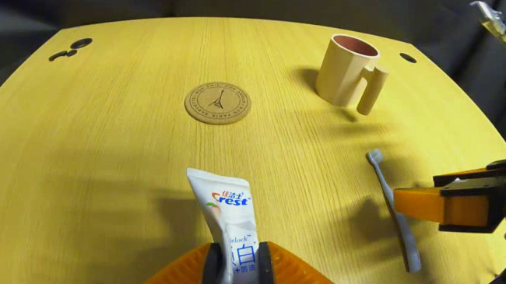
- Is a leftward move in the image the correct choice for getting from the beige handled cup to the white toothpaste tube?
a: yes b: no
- a: yes
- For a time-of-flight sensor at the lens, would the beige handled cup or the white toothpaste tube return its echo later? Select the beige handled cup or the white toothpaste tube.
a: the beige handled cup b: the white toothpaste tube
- a: the beige handled cup
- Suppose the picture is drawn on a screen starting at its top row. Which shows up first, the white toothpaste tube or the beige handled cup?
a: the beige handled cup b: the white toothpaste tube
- a: the beige handled cup
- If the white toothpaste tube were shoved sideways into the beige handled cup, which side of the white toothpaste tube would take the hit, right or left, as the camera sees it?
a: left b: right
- b: right
